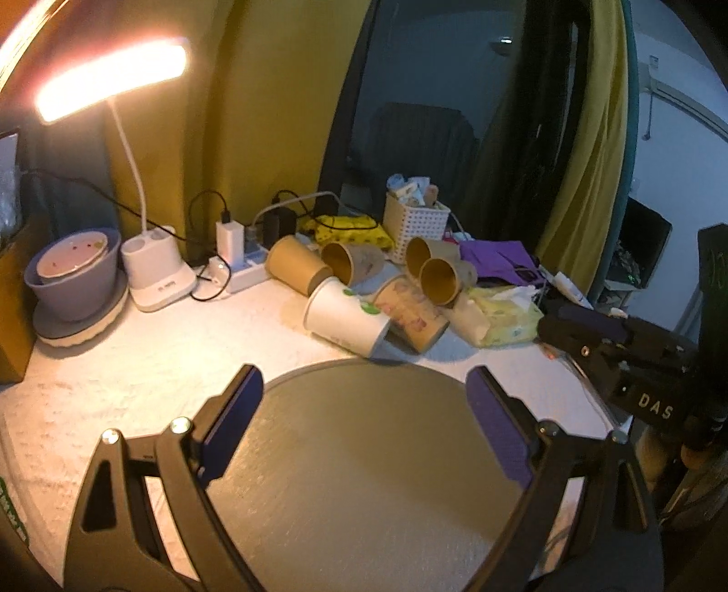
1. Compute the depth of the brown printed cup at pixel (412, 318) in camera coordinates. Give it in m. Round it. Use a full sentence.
The brown printed cup at pixel (412, 318) lies at roughly 0.31 m from the camera.
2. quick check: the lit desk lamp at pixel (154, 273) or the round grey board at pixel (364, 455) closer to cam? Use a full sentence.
Out of the lit desk lamp at pixel (154, 273) and the round grey board at pixel (364, 455), closest to the camera is the round grey board.
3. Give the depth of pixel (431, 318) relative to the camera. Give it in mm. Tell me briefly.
The range from the camera to pixel (431, 318) is 308 mm.
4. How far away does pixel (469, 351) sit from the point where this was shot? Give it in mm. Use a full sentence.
From where the picture was taken, pixel (469, 351) is about 348 mm away.
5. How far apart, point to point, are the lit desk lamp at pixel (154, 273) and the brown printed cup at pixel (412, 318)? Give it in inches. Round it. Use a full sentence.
The distance from the lit desk lamp at pixel (154, 273) to the brown printed cup at pixel (412, 318) is 14 in.
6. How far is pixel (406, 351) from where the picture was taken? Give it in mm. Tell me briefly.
The range from the camera to pixel (406, 351) is 331 mm.
